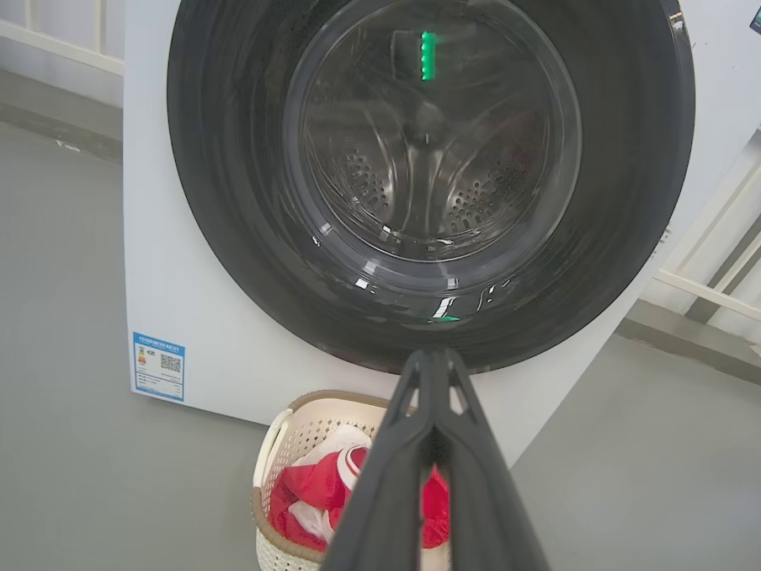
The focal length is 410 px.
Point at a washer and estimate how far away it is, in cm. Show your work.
Position in the image: (408, 169)
Opposite edges: (125, 231), (683, 231)
Size in the image = 683 - 125 = 558 px
Real size ≈ 62.6 cm
Distance = focal length · real size / size in the image = 410 · 62.6 / 558 = 46.0 cm
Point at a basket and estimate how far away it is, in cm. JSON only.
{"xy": [326, 409], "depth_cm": 54.5}
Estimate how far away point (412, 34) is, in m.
0.376
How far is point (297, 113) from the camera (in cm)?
40.6
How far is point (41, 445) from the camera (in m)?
0.484
